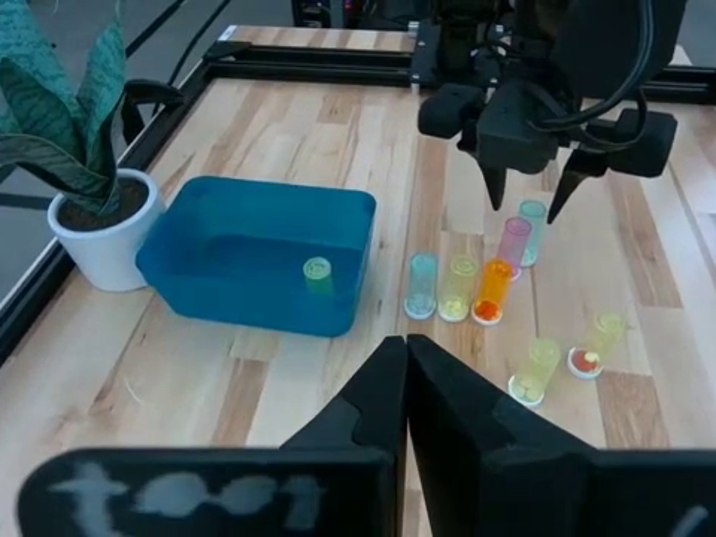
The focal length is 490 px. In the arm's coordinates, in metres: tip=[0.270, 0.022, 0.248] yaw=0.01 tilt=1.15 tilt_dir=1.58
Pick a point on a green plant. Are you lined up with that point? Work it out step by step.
Green plant: at (23, 143)
Where the gripper would land if lowered vertically: below the image
Offset right in the image ≈ -0.237 m
Offset up in the image ≈ 0.219 m
Image right, in the arm's axes = (cos(yaw), sin(yaw)) = (cos(0.01), sin(0.01)) = (1.000, 0.010)
Image up, in the arm's axes = (-sin(yaw), cos(yaw)) = (-0.010, 1.000)
Move = offset right · image right + offset up · image up = -0.237 · (1.000, 0.010) + 0.219 · (-0.010, 1.000) = (-0.239, 0.217) m
Target = tip + move = (0.270, 0.022) + (-0.239, 0.217) = (0.031, 0.239) m
Distance to move = √((-0.239)² + 0.217²) = 0.323 m
Lined up (within 0.02 m)? 0.323 ≥ 0.02, so no
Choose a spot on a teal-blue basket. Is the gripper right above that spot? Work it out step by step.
Teal-blue basket: at (240, 230)
Where the gripper would land if lowered vertically: below the image
Offset right in the image ≈ -0.140 m
Offset up in the image ≈ 0.318 m
Image right, in the arm's axes = (cos(yaw), sin(yaw)) = (cos(0.01), sin(0.01)) = (1.000, 0.010)
Image up, in the arm's axes = (-sin(yaw), cos(yaw)) = (-0.010, 1.000)
Move = offset right · image right + offset up · image up = -0.140 · (1.000, 0.010) + 0.318 · (-0.010, 1.000) = (-0.143, 0.317) m
Target = tip + move = (0.270, 0.022) + (-0.143, 0.317) = (0.127, 0.339) m
Distance to move = √((-0.143)² + 0.317²) = 0.348 m
Lined up (within 0.02 m)? 0.348 ≥ 0.02, so no
